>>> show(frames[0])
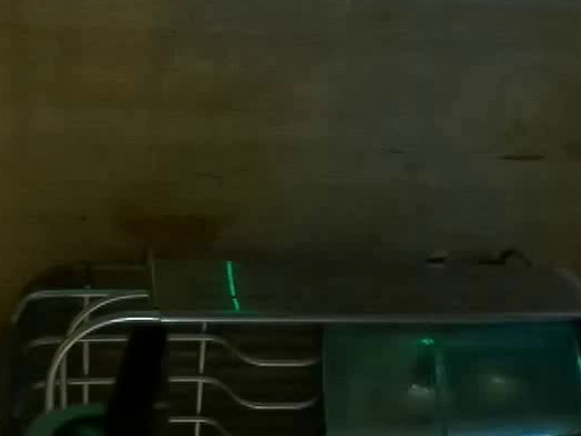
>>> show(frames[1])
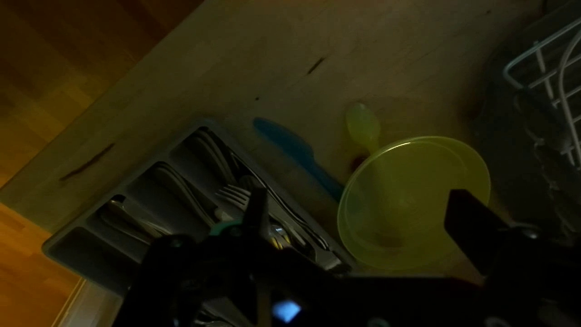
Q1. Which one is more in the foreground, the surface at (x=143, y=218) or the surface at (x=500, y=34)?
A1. That's the surface at (x=500, y=34).

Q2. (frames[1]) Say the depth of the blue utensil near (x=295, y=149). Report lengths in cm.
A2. Depth: 36.7 cm.

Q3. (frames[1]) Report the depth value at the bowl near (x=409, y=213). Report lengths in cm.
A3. Somewhere near 41.5 cm.

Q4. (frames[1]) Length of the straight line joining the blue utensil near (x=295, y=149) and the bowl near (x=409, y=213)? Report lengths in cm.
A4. About 16.9 cm, straight-line.

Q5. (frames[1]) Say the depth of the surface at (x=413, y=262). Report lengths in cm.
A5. Its depth is about 43.5 cm.

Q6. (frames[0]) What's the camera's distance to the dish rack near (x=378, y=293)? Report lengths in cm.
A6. Close to 48.4 cm.

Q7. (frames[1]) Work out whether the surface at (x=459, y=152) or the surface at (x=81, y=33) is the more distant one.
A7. The surface at (x=81, y=33) sits farther back.

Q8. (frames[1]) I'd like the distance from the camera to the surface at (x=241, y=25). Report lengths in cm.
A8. Somewhere near 30.0 cm.

